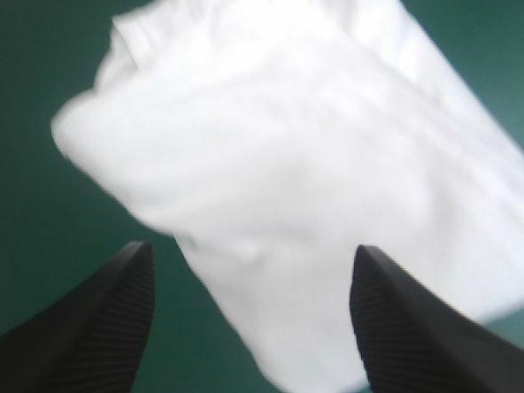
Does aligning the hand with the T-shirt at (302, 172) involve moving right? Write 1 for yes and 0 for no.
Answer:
1
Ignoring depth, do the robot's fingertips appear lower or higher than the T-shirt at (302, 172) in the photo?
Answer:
Lower.
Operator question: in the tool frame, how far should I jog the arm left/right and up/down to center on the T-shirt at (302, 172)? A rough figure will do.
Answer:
3 centimetres right, 2 centimetres down.
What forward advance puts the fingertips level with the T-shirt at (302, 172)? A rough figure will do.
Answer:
Approximately 13 centimetres.
